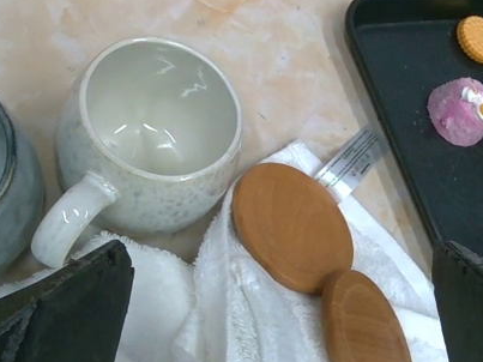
In a horizontally flipped copy of this photo, which side would the brown disc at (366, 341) be on compared with the white mug, left or right? Return JSON.
Answer: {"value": "left"}
If you subtract the horizontal image position of the brown disc from that of the white mug, measured from the left edge, is the result positive? Return JSON.
Answer: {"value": "no"}
